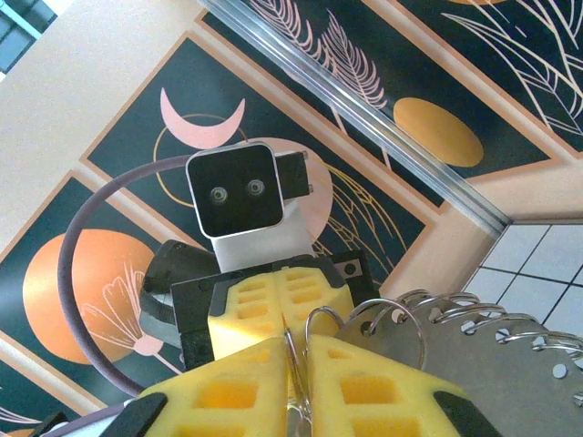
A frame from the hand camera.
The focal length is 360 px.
Between the grey perforated plate @ (483, 365) and the spot at pixel (240, 116), the lens is nearest to the grey perforated plate @ (483, 365).
Checking the spot at pixel (213, 165) against the spot at pixel (67, 33), the one with less depth is the spot at pixel (213, 165).
Seen from the camera, the spot at pixel (504, 72) lies at a depth of 41.8 cm.
